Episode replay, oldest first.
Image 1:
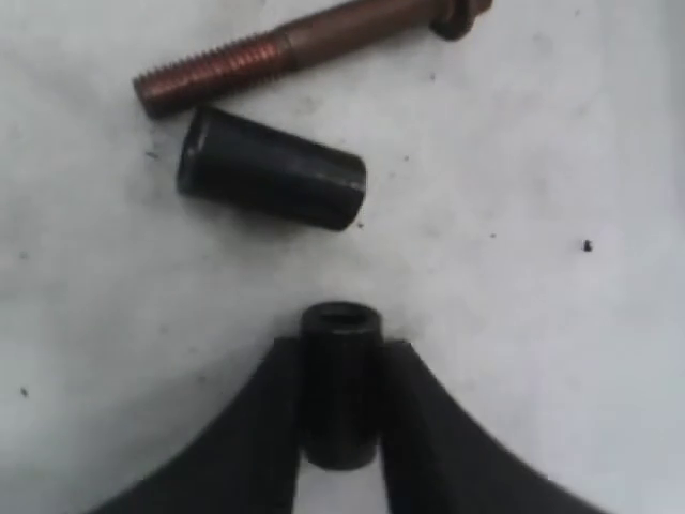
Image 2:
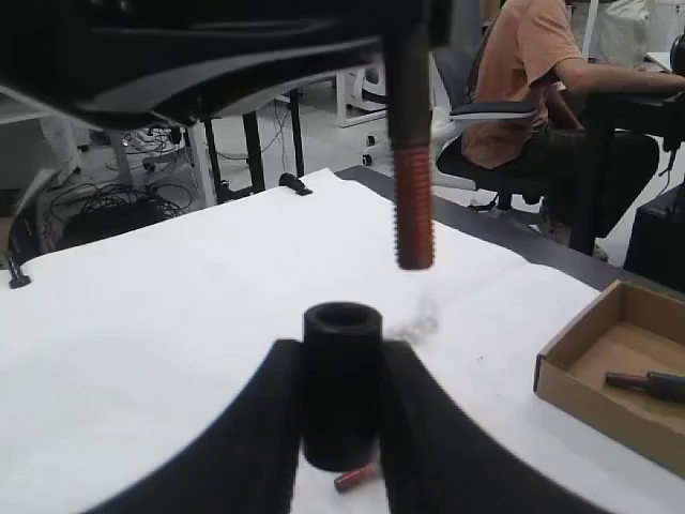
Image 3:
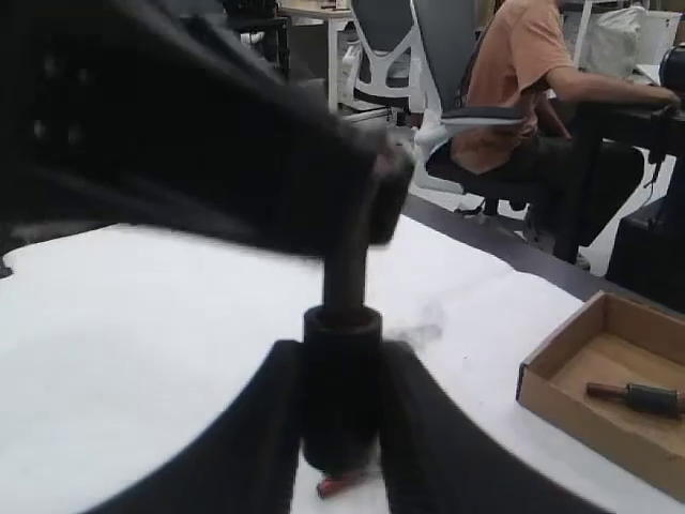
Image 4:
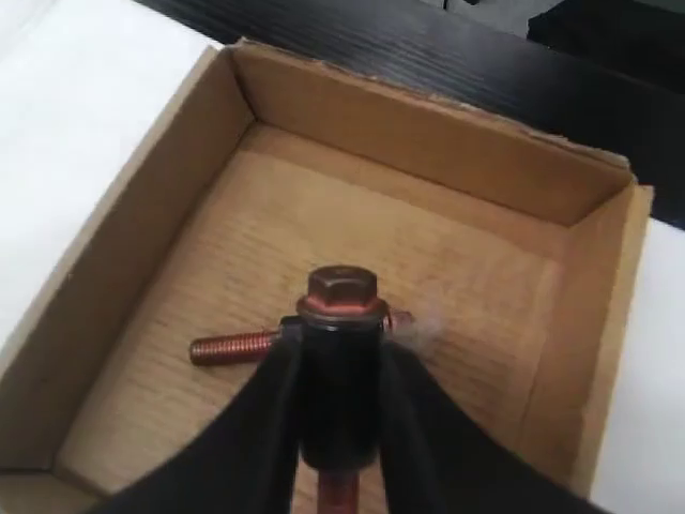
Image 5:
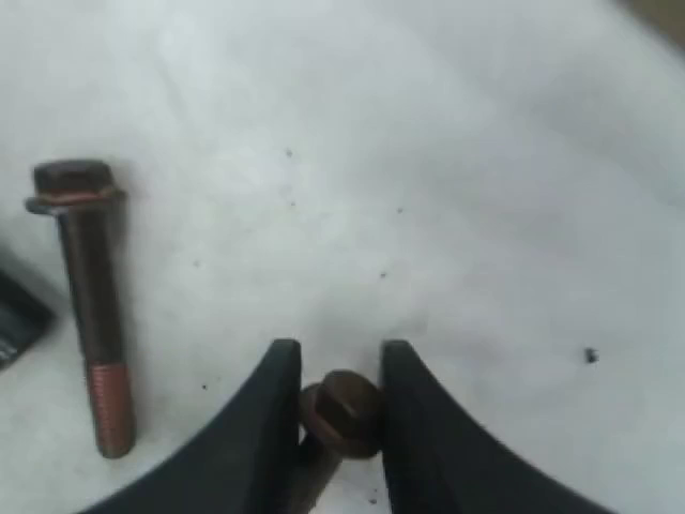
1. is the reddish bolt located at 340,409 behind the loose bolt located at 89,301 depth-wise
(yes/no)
no
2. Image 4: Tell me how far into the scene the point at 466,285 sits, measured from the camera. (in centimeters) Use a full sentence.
The point at 466,285 lies at roughly 21 centimetres from the camera.
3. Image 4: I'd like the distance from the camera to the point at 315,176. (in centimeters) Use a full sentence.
The estimated depth of the point at 315,176 from the camera is 24 centimetres.
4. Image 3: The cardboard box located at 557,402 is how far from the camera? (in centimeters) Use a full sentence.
As far as I can tell, the cardboard box located at 557,402 is 41 centimetres from the camera.
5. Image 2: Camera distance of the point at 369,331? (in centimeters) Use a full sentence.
The photo places the point at 369,331 at a depth of 11 centimetres.
